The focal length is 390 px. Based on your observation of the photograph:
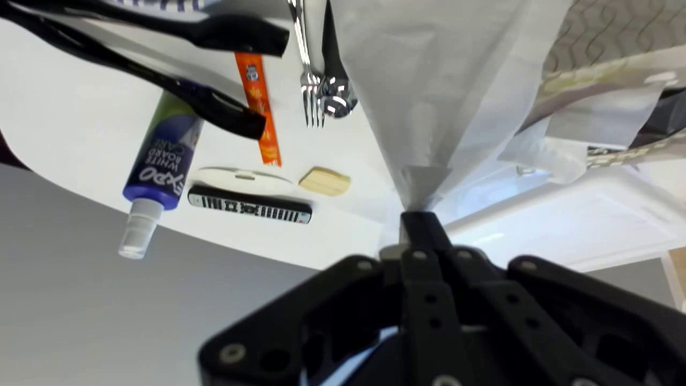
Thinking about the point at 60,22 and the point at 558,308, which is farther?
the point at 60,22

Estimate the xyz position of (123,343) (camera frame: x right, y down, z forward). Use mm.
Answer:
(-673, 452, 1189)

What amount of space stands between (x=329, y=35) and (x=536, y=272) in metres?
0.275

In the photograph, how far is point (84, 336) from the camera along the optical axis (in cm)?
117.1

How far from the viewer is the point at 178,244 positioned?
143.8cm

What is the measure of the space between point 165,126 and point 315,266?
604 mm

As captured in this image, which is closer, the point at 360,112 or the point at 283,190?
the point at 360,112

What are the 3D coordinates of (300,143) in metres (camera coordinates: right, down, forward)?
(-0.058, -0.065, 0.505)

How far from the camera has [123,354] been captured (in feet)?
3.850

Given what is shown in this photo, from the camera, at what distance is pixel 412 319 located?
0.294 ft

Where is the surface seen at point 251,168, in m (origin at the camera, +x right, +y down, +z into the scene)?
(-0.138, -0.038, 0.569)

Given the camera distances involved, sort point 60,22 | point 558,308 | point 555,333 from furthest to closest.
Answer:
point 60,22
point 558,308
point 555,333

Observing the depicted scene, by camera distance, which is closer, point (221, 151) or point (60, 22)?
point (60, 22)

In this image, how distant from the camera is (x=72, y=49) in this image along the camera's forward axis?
1.201 feet

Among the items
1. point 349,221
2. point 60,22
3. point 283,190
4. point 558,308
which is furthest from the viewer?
point 349,221

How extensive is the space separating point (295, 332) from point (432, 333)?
31 millimetres

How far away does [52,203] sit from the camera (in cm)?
145.1

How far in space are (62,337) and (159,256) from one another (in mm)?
354

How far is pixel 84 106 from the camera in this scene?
1.538ft

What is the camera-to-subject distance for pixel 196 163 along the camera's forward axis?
0.569 metres

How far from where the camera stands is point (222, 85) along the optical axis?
41.5 centimetres

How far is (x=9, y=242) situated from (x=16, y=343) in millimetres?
384

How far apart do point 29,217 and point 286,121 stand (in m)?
1.408
